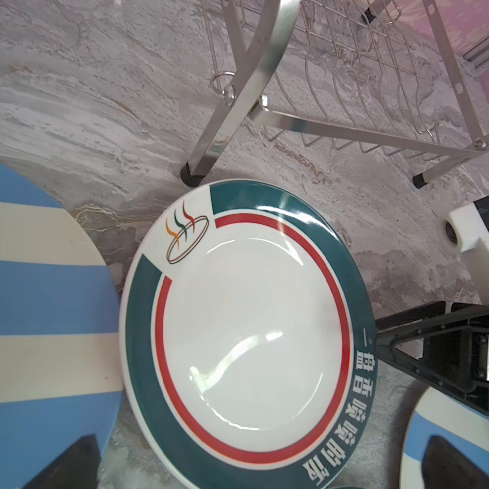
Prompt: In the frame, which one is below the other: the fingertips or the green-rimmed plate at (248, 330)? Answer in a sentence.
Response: The fingertips appear below the green-rimmed plate at (248, 330) in the frame.

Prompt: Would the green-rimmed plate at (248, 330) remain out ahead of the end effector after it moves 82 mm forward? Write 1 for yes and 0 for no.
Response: 1

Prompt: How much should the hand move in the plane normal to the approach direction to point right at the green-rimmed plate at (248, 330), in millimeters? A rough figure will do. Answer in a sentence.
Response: It's 6 mm left and 60 mm down in the gripper's frame.

